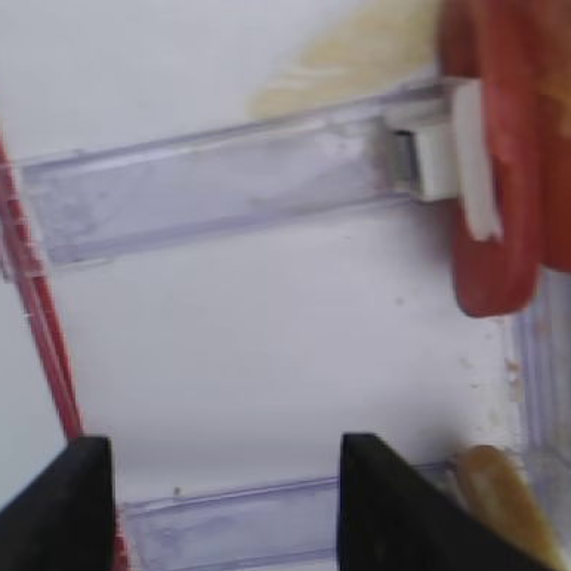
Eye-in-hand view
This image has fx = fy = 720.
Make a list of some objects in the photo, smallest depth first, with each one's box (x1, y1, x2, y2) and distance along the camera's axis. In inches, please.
red plastic object: [439, 0, 543, 317]; 7.2 in
white plastic clip: [385, 80, 503, 241]; 7.5 in

